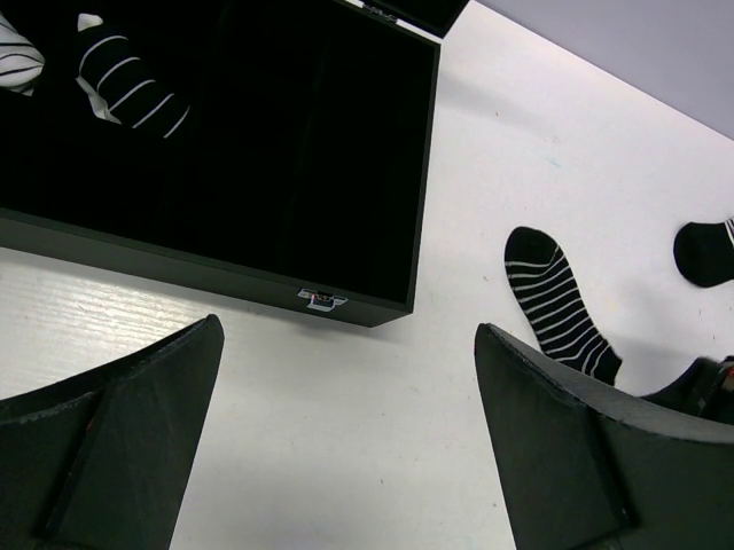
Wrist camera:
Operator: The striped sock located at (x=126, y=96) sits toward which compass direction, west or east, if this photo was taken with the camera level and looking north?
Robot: West
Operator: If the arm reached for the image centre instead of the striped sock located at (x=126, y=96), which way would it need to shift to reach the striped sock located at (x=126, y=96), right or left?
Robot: Left
